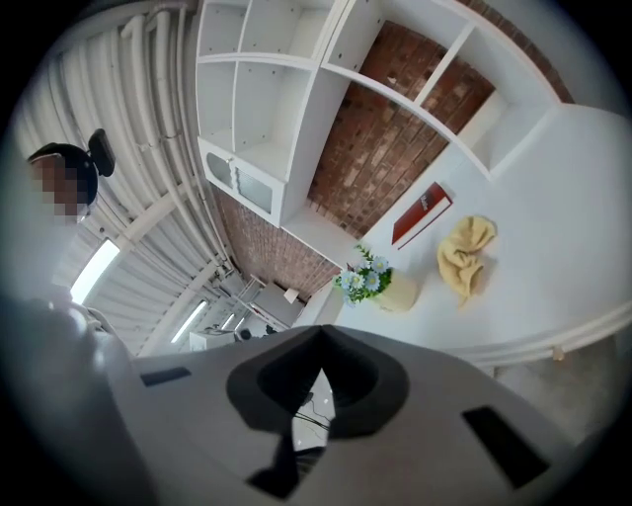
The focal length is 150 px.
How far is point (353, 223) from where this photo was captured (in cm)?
96.0

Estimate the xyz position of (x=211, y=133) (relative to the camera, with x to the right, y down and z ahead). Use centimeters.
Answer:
(-62.4, -67.6, 60.9)

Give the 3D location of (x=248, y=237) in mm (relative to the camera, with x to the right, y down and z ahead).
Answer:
(-1014, -197, 1968)

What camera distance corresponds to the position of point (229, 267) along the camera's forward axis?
300.1cm

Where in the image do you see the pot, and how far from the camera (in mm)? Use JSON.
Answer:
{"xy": [398, 293], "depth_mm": 306}

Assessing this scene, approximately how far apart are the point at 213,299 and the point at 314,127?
187.40 inches

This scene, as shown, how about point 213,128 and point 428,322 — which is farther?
point 213,128

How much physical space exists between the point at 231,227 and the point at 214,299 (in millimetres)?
2916

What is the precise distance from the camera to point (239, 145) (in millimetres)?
560

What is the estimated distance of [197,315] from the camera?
2726 mm

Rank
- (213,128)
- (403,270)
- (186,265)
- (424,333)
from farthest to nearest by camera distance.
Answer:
(186,265) > (213,128) > (403,270) > (424,333)

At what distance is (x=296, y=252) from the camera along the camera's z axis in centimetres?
158.7

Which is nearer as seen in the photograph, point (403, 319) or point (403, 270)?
point (403, 319)

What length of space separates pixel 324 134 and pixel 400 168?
370 millimetres

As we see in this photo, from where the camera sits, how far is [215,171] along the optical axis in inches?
28.38

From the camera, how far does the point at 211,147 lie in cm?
58.4

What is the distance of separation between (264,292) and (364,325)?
100.12 inches

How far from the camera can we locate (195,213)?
69.65 inches
